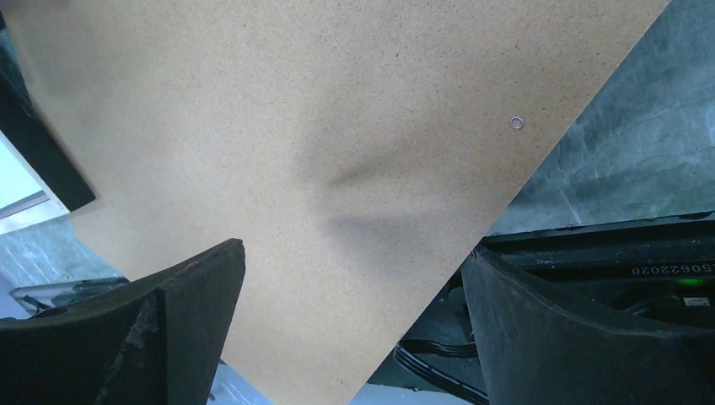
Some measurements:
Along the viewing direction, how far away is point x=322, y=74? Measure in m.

0.140 m.

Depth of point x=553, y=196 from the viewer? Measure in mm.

150 mm.

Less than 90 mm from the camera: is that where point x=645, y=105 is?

Nope.

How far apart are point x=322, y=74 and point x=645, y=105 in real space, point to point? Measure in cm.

11.3 cm.

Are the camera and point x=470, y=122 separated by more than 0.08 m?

Yep.

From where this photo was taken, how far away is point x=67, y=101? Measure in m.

0.235 m.

